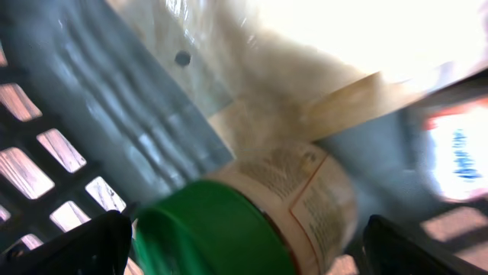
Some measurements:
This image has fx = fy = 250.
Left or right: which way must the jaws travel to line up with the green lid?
left
